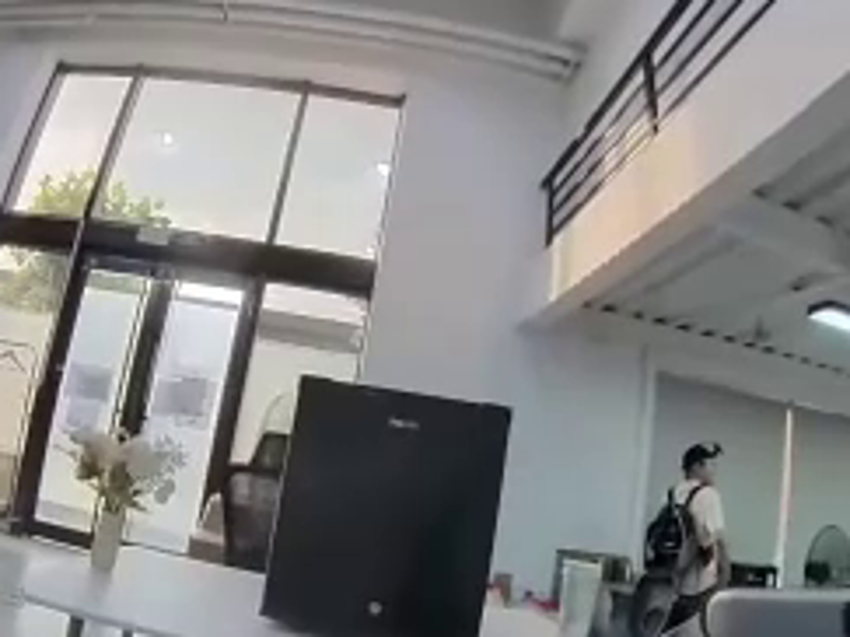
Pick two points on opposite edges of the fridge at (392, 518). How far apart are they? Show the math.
Physical size: about 40.0 cm
Edges: (282, 502), (493, 534)
Size in the image = sqrt((493 - 282)^2 + (534 - 502)^2) = 213 px
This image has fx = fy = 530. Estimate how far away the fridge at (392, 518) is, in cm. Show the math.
Depth = focal length * physical size / size in the image = 530 * 40.0 / 213 = 99.5 cm
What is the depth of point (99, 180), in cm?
433.5
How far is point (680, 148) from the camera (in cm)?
205.2
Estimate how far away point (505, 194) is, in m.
4.21
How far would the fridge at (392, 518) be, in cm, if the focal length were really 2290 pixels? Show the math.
Depth = focal length * physical size / size in the image = 2290 * 40.0 / 213 = 430.0 cm
